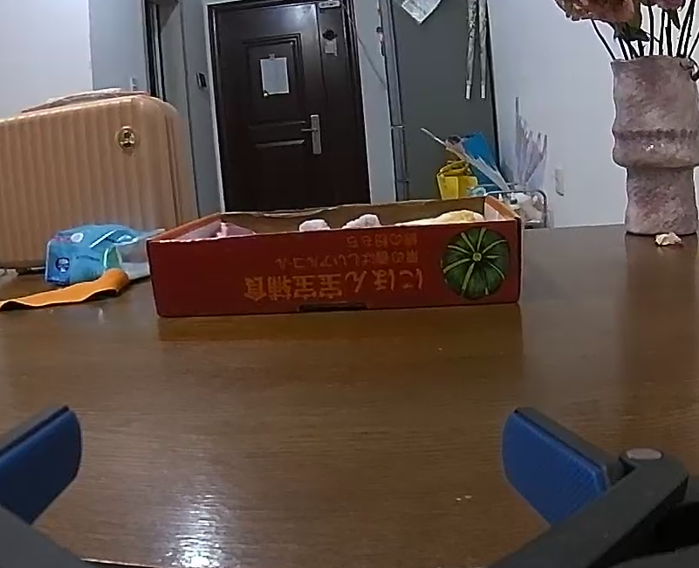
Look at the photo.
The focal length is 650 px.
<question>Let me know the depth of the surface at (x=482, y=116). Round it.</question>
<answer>327 centimetres.</answer>
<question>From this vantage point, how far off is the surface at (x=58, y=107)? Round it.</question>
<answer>84 centimetres.</answer>
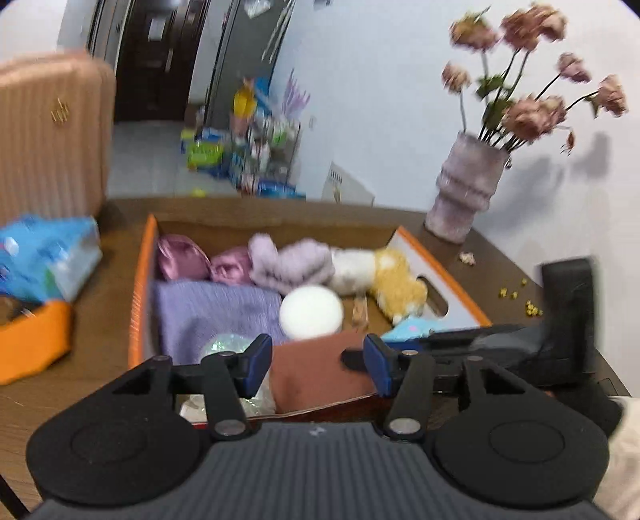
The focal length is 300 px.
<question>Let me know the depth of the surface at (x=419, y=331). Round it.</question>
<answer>30 centimetres.</answer>
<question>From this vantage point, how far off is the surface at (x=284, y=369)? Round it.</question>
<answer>22 centimetres.</answer>
